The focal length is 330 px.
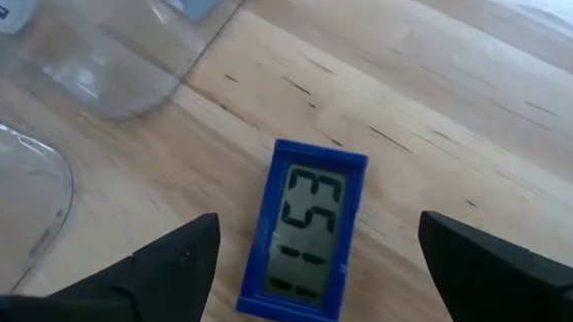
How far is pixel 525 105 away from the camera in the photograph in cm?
13.0

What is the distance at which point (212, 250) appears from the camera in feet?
0.320

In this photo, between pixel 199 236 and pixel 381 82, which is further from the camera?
pixel 381 82

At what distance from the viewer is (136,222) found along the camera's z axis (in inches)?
5.37

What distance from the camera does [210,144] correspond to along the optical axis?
142 mm

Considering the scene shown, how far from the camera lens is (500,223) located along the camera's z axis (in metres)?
0.119

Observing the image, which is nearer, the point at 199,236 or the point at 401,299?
the point at 199,236

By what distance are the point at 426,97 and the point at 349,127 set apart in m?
0.034

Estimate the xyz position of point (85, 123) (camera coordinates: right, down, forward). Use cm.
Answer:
(-9.2, -1.7, 15.2)

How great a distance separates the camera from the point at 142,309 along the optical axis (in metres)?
0.061

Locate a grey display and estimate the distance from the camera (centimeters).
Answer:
[304,229], 11.6 centimeters

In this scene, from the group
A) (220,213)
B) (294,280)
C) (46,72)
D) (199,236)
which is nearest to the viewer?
(199,236)

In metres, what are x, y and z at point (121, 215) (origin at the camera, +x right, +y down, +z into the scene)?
(-0.069, 0.023, 0.138)

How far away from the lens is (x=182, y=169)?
0.141 m

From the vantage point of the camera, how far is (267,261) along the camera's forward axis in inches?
4.51

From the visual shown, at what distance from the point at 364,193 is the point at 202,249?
0.221 feet

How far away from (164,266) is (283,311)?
53mm
